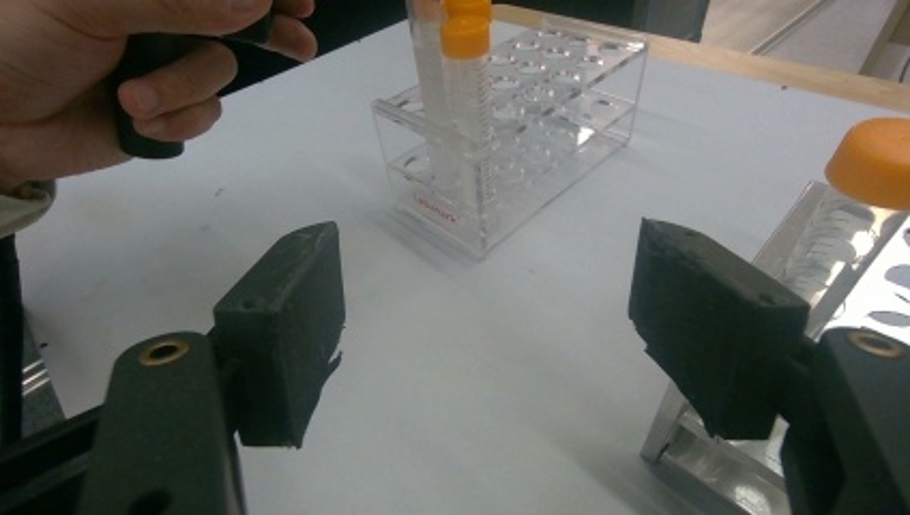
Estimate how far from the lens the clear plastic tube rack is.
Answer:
The clear plastic tube rack is at a depth of 0.247 metres.
